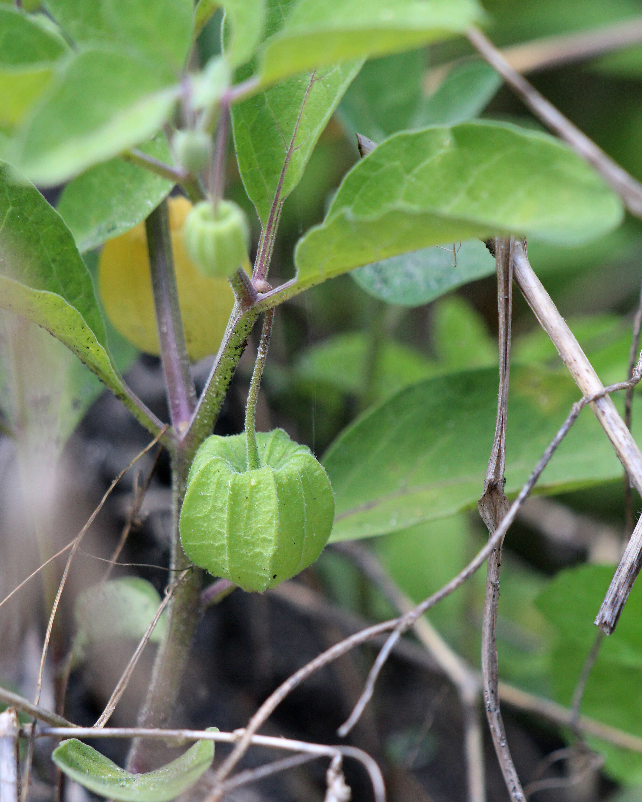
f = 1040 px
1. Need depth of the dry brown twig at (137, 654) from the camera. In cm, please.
Somewhere near 20.0 cm.
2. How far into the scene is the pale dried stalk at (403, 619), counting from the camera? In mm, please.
Approximately 189 mm.
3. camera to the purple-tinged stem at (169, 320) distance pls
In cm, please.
20.7 cm.
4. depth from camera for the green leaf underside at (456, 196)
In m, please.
I'd estimate 0.163 m.
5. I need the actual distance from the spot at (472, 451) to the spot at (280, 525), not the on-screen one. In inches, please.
I'd say 2.6 in.
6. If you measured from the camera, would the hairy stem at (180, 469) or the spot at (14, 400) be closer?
Closer: the hairy stem at (180, 469)
